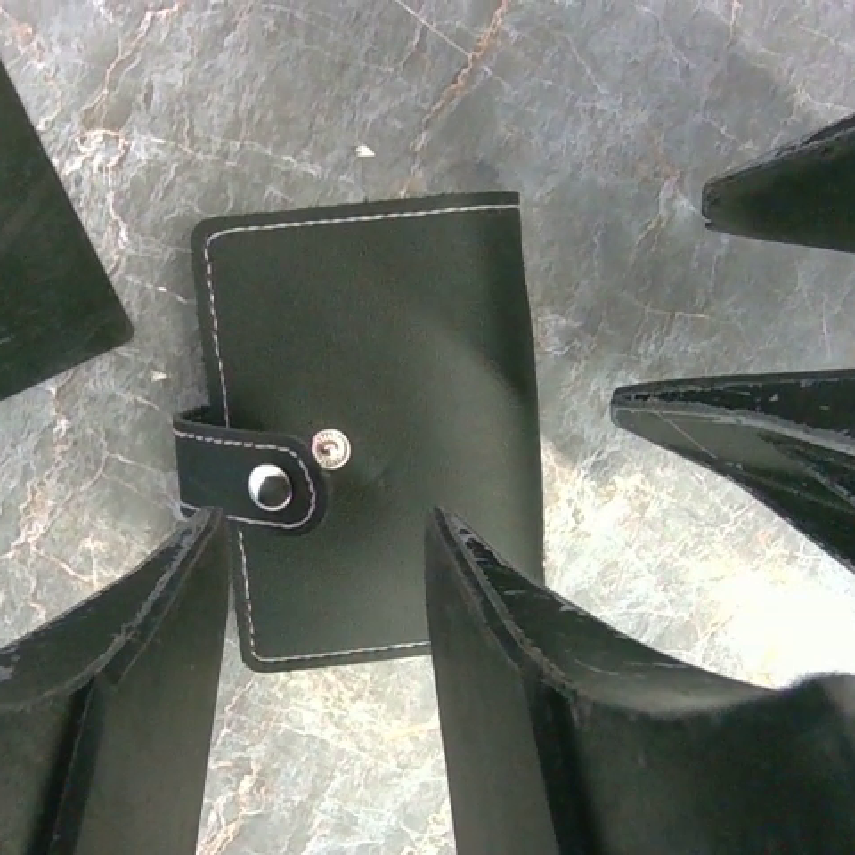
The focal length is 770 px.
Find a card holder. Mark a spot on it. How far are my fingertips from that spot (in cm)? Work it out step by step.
Where the fingertips would meet: at (324, 526), depth ~ 14.9 cm
Card holder: at (367, 426), depth ~ 17.3 cm
Forward = object depth - fingertip depth = 17.3 - 14.9 = 2.4 cm
Right of the fingertips ~ 0.9 cm
Down from the fingertips ~ -1.9 cm
Total distance = sqrt(forward**2 + right**2 + down**2) = sqrt(2.4**2 + 0.9**2 + (-1.9)**2) = 3.2 cm
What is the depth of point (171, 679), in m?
0.090
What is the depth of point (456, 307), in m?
0.171
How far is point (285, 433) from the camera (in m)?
0.172
